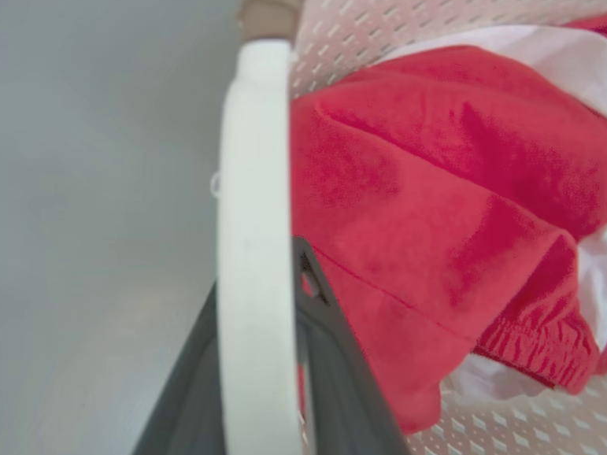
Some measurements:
> How far away does the point at x=55, y=282 sit from the point where this was shot in centimeters?
20.7 cm.
> How far away does the point at x=508, y=98 sit from the point where this was shot in centimeters?
14.2 cm.
> How far away does the point at x=513, y=121 sit from the point where this was shot in centimeters?
14.1 cm.
> How far away does the point at x=14, y=287 sit from the point where this was shot in centimeters?
20.4 cm.
> How far away does the point at x=7, y=330 sit from the point where this was shot in centimeters?
20.4 cm.
> How far away does the point at x=483, y=86 sit from the point where this was shot in centimeters?
14.5 cm.
> Tell me the distance between the point at x=7, y=330 and the point at x=508, y=98. Report lengths in centimeters.
27.4 cm.
